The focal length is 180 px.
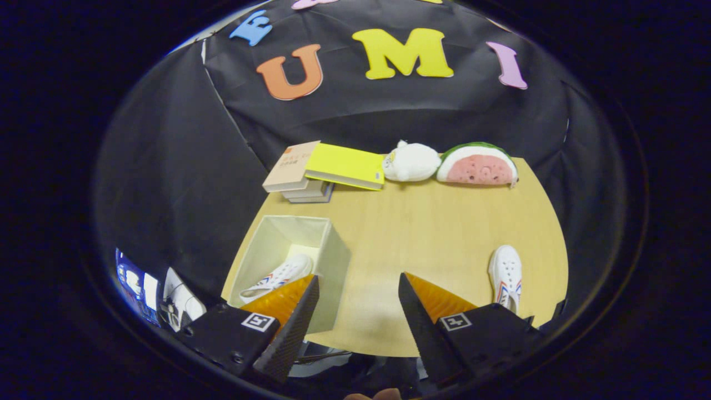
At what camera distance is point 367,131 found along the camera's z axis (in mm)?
712

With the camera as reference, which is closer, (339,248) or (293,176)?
(339,248)

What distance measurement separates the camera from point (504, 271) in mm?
266

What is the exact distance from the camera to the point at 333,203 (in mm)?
596

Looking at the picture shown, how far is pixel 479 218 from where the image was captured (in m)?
0.43

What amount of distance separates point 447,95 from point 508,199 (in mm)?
489

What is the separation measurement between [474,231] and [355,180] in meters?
0.39

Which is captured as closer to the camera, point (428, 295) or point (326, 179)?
point (428, 295)

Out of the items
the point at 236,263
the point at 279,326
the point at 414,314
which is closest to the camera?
the point at 279,326

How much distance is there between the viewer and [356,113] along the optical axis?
0.65 meters

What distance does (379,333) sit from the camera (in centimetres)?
27.5

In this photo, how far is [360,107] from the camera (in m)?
0.62

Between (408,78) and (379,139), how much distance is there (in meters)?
0.34

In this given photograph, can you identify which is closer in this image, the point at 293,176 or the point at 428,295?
the point at 428,295

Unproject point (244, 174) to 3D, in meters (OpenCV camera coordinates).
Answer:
(-0.654, -0.187, 0.838)

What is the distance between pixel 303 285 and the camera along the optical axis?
0.408ft

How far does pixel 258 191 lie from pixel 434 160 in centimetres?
95.7

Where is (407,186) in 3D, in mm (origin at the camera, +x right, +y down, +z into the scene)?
(156, -66, 580)

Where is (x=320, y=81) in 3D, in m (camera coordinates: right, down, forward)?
(-0.164, -0.568, 0.542)

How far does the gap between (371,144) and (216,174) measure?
800mm

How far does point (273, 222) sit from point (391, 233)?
12.09 inches

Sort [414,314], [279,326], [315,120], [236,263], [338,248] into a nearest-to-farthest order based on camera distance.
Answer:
1. [279,326]
2. [414,314]
3. [338,248]
4. [236,263]
5. [315,120]

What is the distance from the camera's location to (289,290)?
0.11 meters
